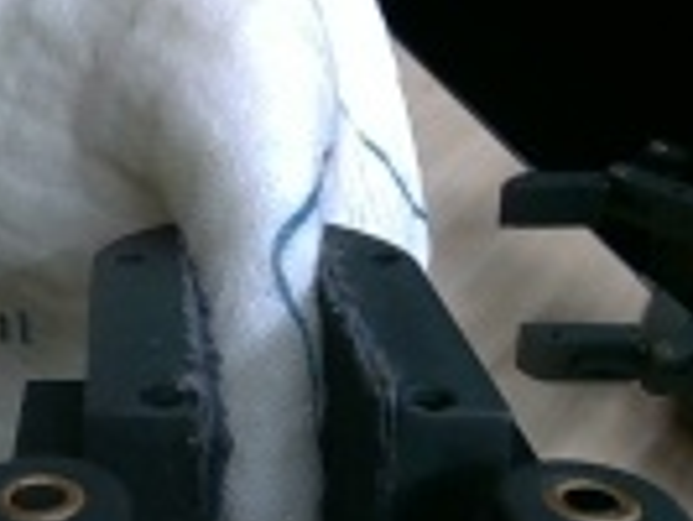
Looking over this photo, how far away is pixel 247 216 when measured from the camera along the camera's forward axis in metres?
0.093

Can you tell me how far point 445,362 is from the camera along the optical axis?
0.082m

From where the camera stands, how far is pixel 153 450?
7.4cm

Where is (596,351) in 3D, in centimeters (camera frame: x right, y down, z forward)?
(8.6, 3.2, 42.2)

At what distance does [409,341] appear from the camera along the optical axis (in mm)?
84

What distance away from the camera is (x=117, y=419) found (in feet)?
0.242

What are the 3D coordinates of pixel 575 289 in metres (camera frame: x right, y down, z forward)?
(0.101, 0.013, 0.538)

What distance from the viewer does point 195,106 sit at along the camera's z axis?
94 millimetres

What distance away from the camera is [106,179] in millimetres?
101

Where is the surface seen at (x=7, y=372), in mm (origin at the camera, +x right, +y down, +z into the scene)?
(-35, 12, 113)

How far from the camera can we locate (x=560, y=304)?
1.720 feet

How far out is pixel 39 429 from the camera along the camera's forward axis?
8.3 cm

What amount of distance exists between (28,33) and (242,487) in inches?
1.77
